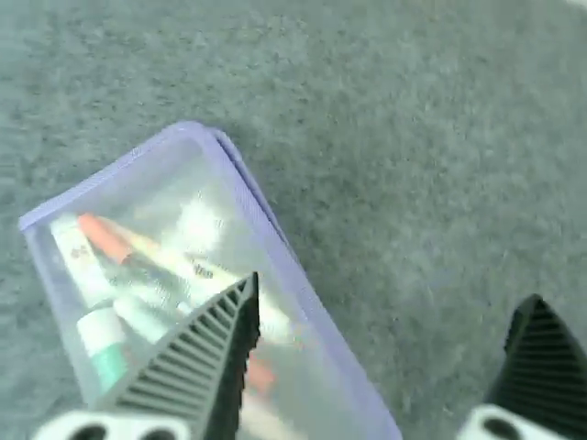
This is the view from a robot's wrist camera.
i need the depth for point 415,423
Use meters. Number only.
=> 0.305
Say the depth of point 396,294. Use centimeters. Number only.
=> 31.3
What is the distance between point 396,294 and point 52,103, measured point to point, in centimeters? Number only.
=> 26.9
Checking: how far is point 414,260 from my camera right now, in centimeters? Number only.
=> 32.0
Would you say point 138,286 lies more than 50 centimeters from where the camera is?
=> No
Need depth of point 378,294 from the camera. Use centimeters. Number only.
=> 30.8
